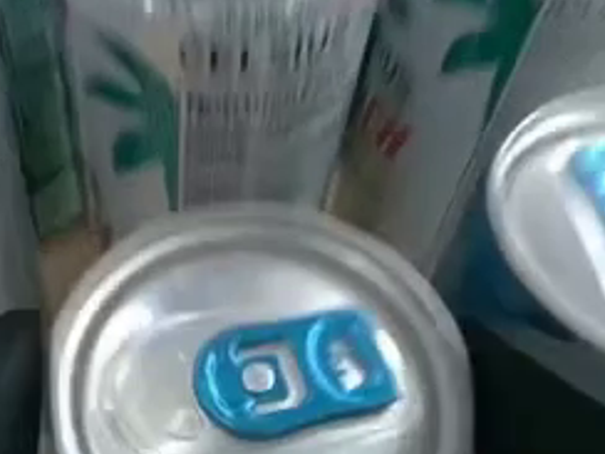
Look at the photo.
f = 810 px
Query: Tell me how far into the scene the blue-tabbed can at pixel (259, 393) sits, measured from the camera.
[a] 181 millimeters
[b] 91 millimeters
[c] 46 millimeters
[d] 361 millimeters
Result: [b]
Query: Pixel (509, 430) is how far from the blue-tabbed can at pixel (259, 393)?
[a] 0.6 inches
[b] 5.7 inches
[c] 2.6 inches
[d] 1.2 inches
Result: [d]
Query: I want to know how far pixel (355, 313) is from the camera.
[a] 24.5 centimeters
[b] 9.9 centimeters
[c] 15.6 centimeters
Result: [b]
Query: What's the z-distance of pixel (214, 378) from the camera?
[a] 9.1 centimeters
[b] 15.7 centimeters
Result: [a]
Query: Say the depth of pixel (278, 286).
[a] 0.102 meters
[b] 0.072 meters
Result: [a]
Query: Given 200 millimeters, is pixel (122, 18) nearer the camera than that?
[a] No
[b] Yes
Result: [b]
